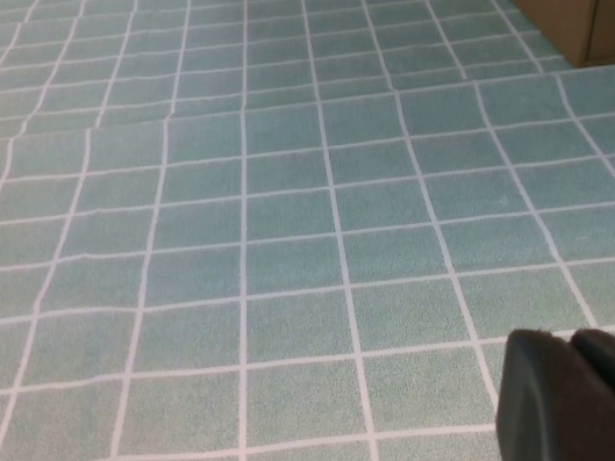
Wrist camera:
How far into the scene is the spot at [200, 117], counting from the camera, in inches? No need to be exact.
I'd say 17 inches.
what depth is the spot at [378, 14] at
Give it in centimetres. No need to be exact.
Close to 54 centimetres.
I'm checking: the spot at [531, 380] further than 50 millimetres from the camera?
yes
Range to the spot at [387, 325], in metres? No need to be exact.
The spot at [387, 325] sits about 0.30 metres away.
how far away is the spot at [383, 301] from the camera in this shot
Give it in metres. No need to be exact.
0.31 metres, roughly.
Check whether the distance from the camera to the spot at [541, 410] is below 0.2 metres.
yes
